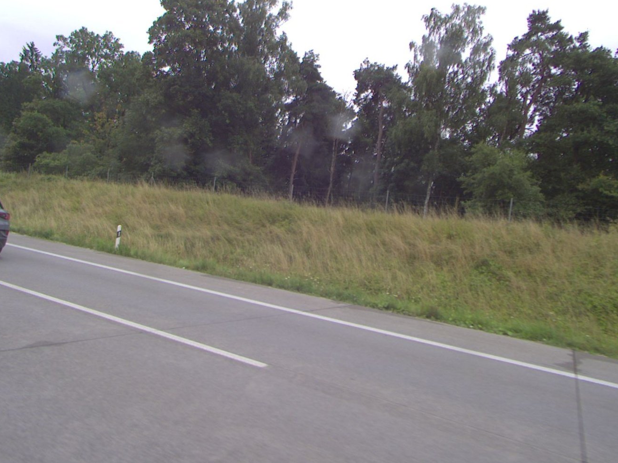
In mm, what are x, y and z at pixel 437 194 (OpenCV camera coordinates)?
(13496, -3721, 49583)

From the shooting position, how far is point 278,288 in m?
13.4

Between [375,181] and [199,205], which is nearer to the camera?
[199,205]

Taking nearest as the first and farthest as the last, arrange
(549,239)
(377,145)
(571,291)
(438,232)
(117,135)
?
(571,291) < (549,239) < (438,232) < (117,135) < (377,145)

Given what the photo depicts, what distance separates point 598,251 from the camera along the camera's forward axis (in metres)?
15.9

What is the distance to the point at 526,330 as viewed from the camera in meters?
11.2

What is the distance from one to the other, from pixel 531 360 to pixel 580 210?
98.6 ft

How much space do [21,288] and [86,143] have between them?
44.7 m

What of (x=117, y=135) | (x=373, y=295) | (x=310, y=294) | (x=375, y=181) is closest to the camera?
(x=310, y=294)

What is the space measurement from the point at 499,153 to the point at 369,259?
52.4 ft

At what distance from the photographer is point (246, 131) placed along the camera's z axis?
144 ft

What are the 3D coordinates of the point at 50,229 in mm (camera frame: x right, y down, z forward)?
(-11961, -96, 21138)

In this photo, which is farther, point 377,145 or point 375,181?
point 377,145

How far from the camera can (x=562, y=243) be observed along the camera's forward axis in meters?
17.2

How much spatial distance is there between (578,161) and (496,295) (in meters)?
27.1

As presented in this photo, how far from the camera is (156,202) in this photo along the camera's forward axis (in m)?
24.9

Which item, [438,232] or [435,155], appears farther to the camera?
[435,155]

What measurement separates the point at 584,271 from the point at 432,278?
4.75 metres

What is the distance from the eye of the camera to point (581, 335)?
1104 centimetres

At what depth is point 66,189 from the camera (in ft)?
102

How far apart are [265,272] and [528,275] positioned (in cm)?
875

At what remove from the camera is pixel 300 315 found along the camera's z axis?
921 centimetres

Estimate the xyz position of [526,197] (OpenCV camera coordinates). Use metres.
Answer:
(12.23, -1.83, 26.84)
